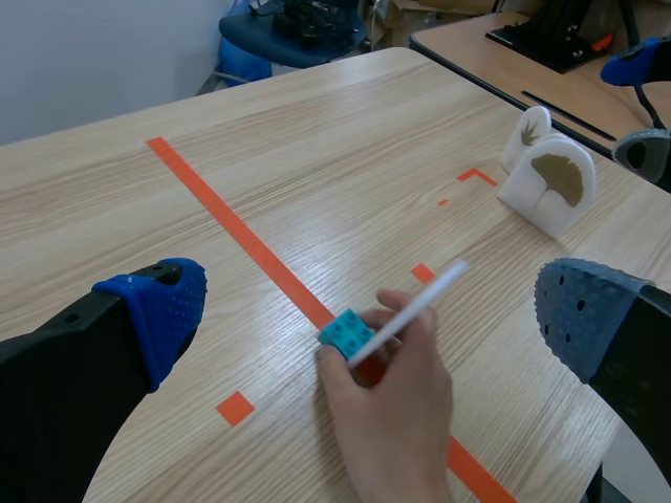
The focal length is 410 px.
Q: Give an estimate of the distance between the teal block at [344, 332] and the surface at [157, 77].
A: 134.9 cm
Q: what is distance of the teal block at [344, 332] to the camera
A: 32.1 cm
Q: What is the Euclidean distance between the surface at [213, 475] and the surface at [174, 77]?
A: 147.9 cm
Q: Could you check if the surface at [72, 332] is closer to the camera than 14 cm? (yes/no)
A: yes
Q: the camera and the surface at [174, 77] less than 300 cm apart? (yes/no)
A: yes
